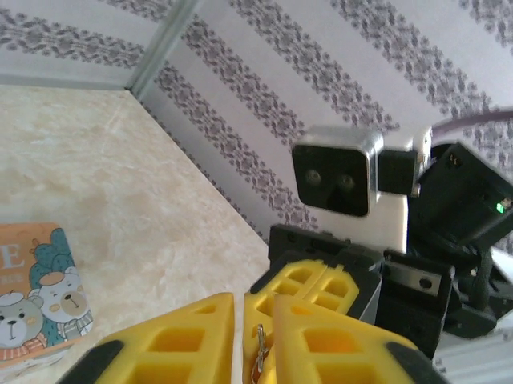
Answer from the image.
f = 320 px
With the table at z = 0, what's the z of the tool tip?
roughly 31.6 centimetres

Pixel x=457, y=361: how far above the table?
roughly 24.0 centimetres

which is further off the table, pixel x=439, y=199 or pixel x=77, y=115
pixel x=439, y=199

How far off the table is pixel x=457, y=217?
roughly 36.4 centimetres

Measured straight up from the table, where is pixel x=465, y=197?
roughly 37.6 centimetres

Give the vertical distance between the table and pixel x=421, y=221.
roughly 34.6 centimetres

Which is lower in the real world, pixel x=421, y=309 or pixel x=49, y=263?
pixel x=49, y=263

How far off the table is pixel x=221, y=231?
roughly 0.0 centimetres

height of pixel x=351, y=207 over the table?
roughly 33.4 centimetres

